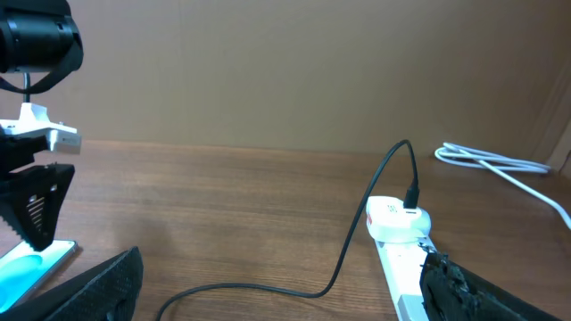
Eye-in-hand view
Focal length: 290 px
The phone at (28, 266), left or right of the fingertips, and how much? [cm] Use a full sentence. Taken left-right from the claw, the phone at (28, 266) is located 27.8 cm left.
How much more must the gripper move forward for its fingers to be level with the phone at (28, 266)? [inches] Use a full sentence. Ignoring sideways offset, the phone at (28, 266) is ahead of the fingertips along the approach axis by 6.4 in.
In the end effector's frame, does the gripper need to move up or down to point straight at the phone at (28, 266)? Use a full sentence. In the tool frame, pointing straight at the phone at (28, 266) requires the gripper to move down.
